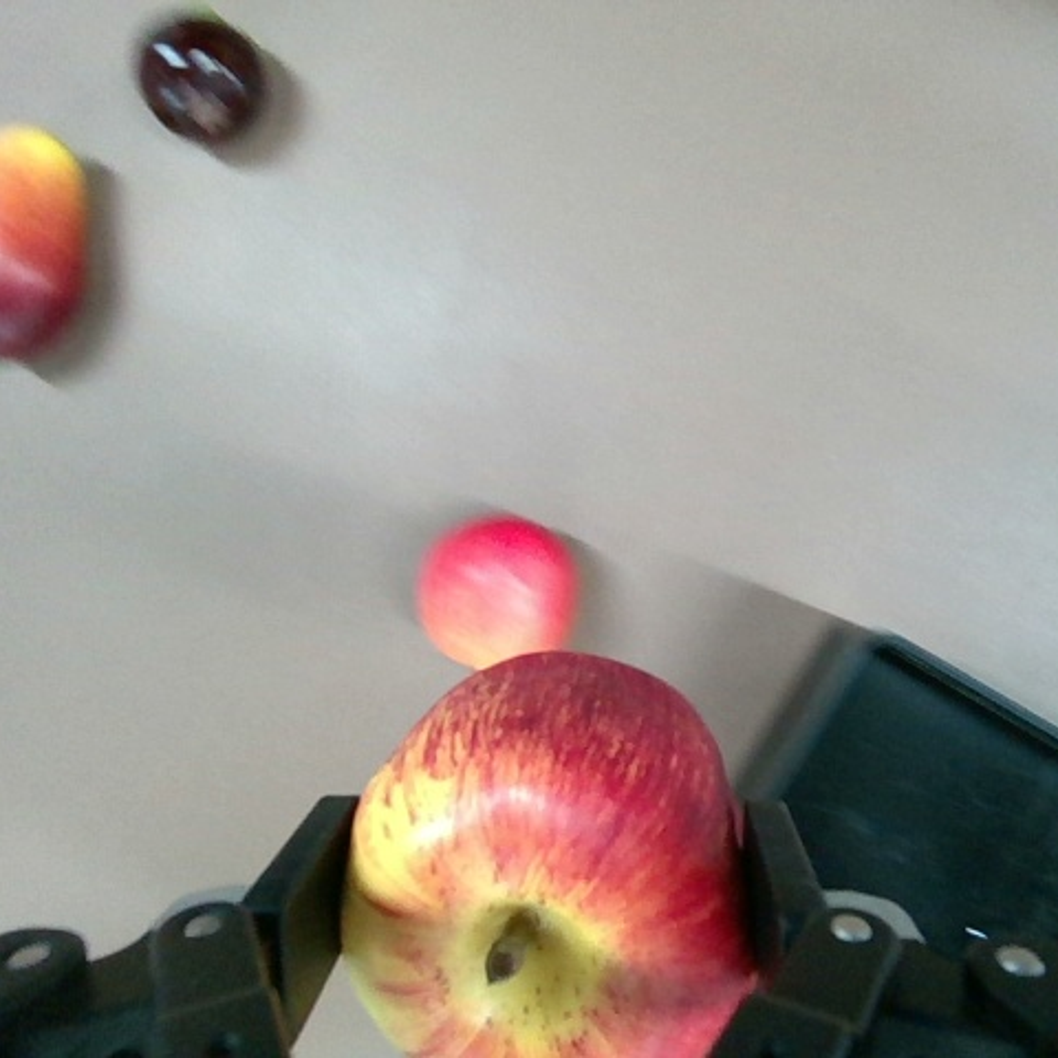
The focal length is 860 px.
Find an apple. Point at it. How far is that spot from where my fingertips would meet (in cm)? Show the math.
Where the fingertips would meet: at (550, 861), depth ≈ 16.4 cm
Apple: at (547, 856), depth ≈ 12.5 cm
Ahead = object depth − fingertip depth = 12.5 − 16.4 = -3.9 cm
Right of the fingertips ≈ 0.2 cm
Down from the fingertips ≈ -1.6 cm
Distance = √(ahead² + right² + down²) = √((-3.9)² + 0.2² + (-1.6)²) = 4.2 cm
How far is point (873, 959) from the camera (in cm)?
10.5
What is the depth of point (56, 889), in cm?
50.6
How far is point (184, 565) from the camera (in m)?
0.48
